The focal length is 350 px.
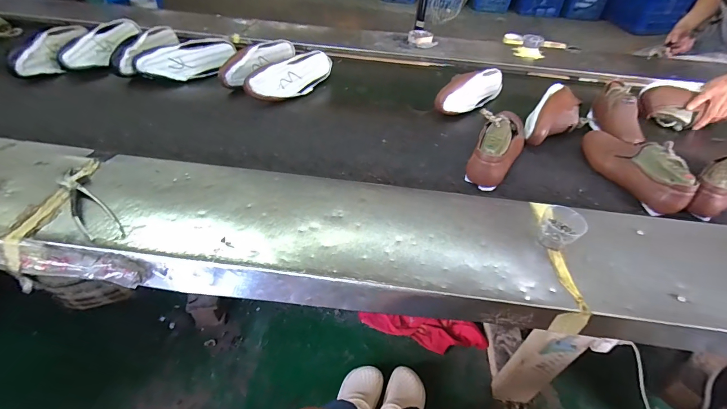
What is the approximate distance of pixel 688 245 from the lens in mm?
577

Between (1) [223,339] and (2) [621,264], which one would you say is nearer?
(2) [621,264]

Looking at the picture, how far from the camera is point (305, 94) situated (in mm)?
1002

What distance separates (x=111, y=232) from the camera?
0.547m

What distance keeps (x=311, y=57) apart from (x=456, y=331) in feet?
3.138

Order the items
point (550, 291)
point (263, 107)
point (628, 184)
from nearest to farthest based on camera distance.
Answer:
point (550, 291)
point (628, 184)
point (263, 107)

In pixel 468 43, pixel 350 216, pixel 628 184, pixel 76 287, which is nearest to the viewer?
pixel 350 216

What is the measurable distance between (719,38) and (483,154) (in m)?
1.568

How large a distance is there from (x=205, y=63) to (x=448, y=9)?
2.666 feet

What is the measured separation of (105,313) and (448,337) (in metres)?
1.119

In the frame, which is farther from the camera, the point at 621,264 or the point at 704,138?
the point at 704,138

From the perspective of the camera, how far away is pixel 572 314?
19.31 inches

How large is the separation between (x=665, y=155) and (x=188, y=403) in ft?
4.261

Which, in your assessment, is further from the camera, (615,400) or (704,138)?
(615,400)

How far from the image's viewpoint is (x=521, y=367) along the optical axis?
87.7 cm

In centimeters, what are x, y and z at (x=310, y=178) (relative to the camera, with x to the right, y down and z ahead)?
(-10.0, -4.9, 65.8)

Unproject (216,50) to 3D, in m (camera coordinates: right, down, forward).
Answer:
(-0.430, -0.452, 1.027)

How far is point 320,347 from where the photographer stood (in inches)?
44.49

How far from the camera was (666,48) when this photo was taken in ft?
4.678

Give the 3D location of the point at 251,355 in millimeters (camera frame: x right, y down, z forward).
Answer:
(-351, 474, 1099)

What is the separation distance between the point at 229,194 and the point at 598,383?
1265 millimetres

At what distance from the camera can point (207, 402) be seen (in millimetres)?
984

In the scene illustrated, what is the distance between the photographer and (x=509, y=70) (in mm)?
1181
